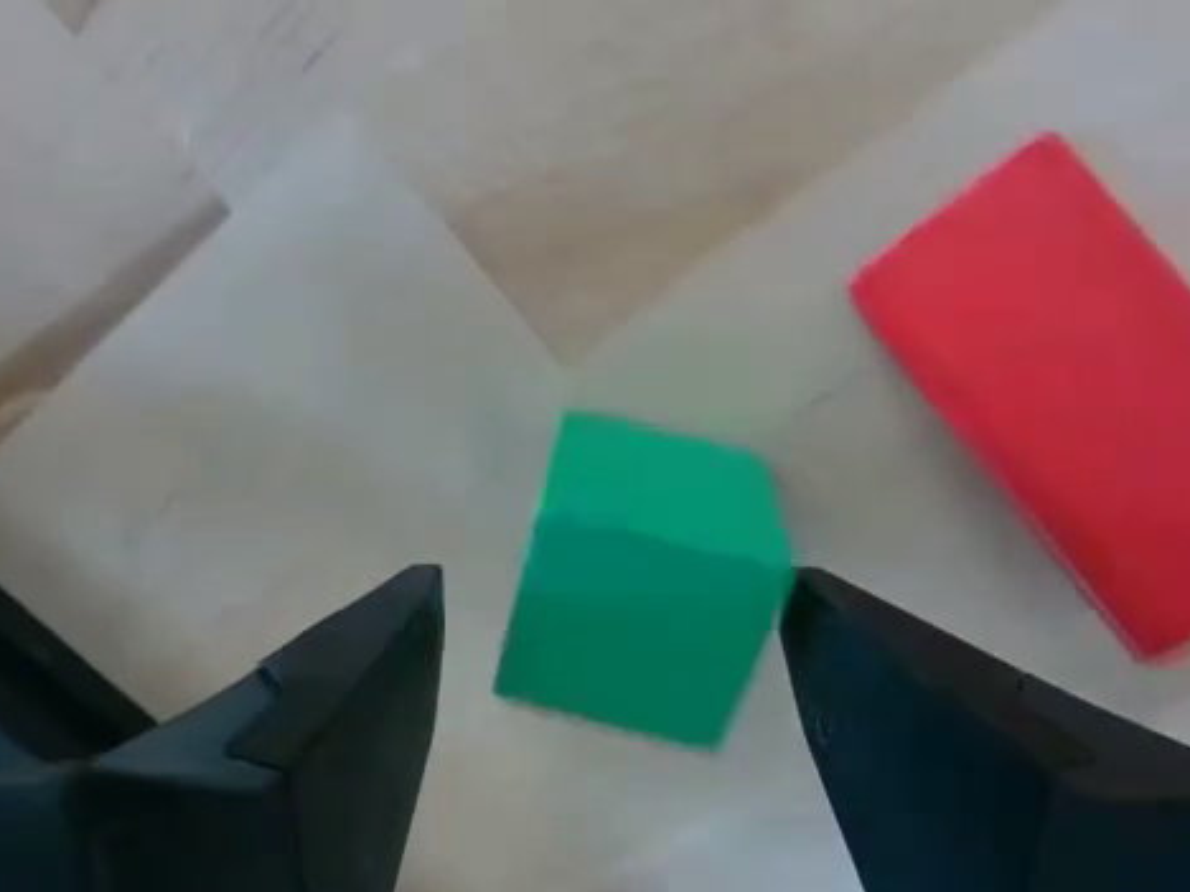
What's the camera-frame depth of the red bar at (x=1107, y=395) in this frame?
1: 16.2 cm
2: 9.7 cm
2: 9.7 cm
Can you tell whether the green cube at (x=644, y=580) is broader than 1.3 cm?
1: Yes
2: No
1: Yes
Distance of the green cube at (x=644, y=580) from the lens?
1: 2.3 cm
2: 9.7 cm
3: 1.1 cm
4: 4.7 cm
2: 9.7 cm
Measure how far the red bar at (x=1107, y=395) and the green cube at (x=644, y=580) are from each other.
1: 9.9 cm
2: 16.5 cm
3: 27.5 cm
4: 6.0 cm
4: 6.0 cm
